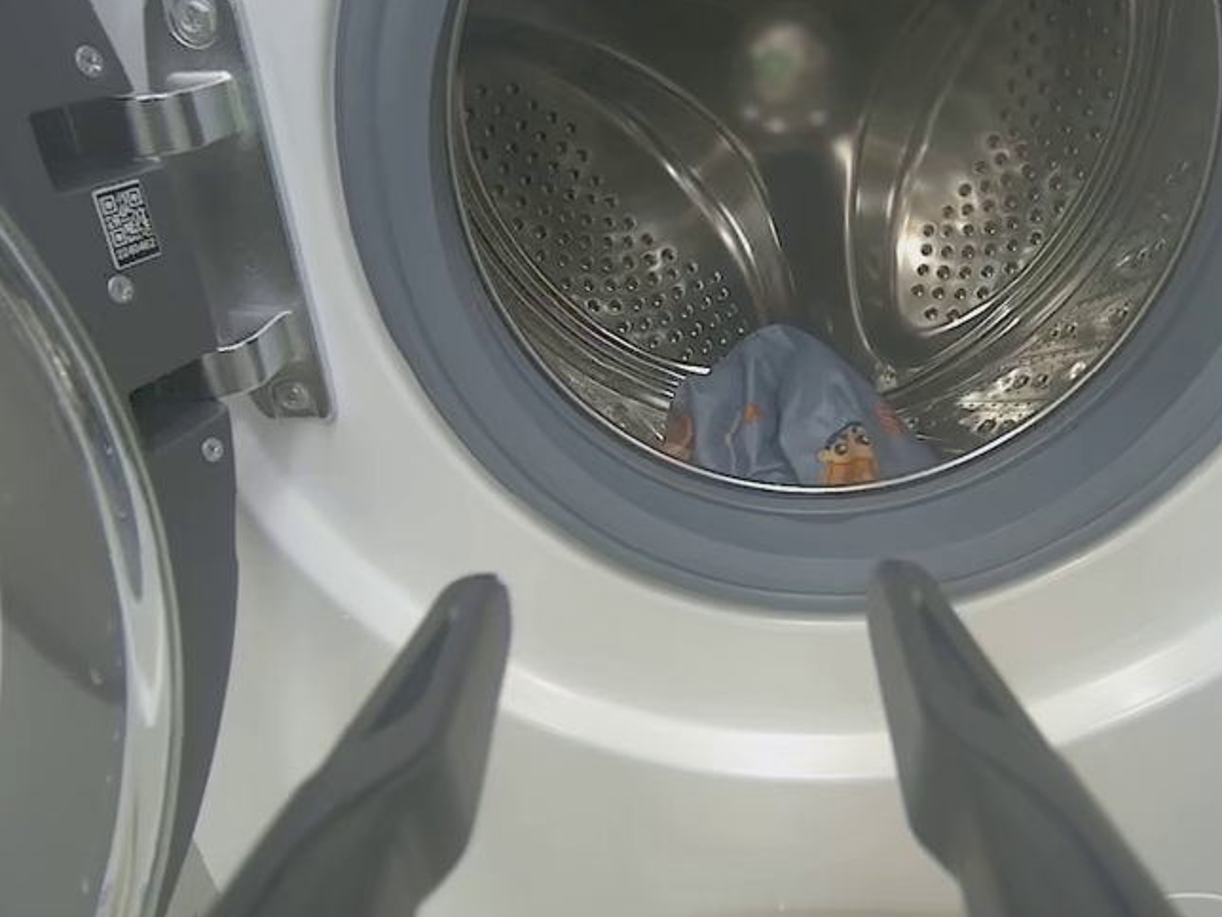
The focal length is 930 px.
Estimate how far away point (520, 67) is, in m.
0.605
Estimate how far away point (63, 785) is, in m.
0.187
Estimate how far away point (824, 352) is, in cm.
54.8
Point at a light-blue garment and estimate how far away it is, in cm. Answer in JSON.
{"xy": [784, 422], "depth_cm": 53.2}
